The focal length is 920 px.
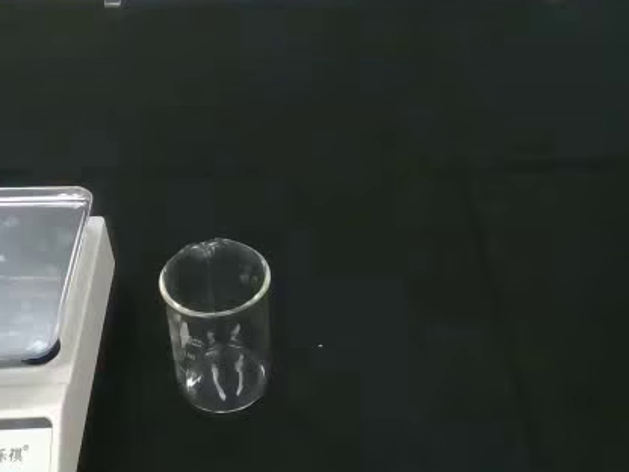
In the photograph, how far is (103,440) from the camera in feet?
1.955

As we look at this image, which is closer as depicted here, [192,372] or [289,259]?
[192,372]

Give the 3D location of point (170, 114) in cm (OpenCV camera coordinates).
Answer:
(-13.5, -11.4, 86.0)

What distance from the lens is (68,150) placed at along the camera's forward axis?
81.9 cm

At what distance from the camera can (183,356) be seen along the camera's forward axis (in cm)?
58.4

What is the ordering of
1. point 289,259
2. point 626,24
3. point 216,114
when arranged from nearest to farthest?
point 289,259 < point 216,114 < point 626,24

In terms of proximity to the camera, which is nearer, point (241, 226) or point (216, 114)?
point (241, 226)

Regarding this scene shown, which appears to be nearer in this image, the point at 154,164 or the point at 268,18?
the point at 154,164

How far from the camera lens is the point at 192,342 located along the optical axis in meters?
0.569

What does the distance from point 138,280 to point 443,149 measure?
29.8 cm

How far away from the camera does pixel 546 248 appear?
0.726 meters

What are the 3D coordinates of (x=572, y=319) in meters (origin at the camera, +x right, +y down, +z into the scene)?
(0.186, 0.060, 0.670)

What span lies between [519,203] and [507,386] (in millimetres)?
193

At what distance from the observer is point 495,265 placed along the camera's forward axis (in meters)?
0.712

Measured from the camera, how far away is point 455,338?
0.658 m

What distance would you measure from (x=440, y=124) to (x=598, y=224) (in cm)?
17.7

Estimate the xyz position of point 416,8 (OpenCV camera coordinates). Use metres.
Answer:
(0.112, -0.251, 1.007)

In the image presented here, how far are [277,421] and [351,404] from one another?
50mm

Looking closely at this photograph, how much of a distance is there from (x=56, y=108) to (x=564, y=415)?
1.756 ft

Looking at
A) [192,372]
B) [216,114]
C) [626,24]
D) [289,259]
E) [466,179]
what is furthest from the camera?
[626,24]

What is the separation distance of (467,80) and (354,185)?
198mm

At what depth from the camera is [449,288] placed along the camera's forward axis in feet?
2.279

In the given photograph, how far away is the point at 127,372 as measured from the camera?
0.636m
